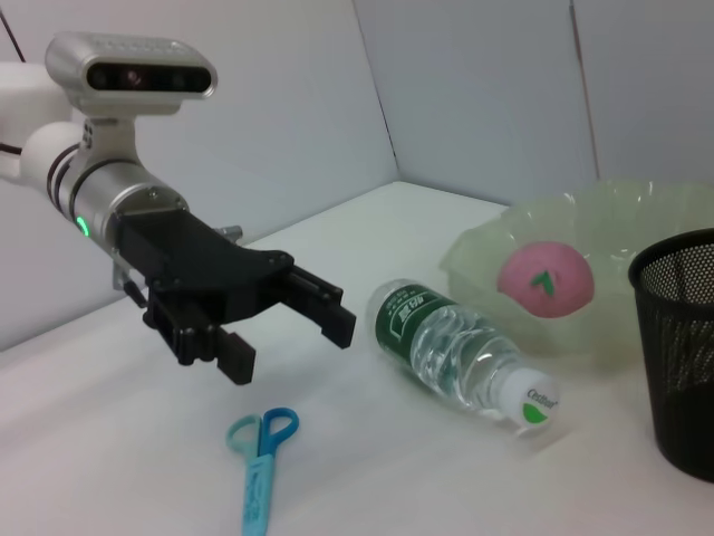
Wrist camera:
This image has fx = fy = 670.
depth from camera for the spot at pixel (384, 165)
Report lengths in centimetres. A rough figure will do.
It's roughly 97 centimetres from the lens.
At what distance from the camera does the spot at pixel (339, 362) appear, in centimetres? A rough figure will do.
It's roughly 56 centimetres from the lens.
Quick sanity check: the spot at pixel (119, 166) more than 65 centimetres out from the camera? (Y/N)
N.
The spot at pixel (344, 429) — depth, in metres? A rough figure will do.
It's roughly 0.47 metres from the lens.
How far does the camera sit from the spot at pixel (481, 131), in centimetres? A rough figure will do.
Looks like 75 centimetres.
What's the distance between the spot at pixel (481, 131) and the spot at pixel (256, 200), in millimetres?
Just about 319 millimetres.
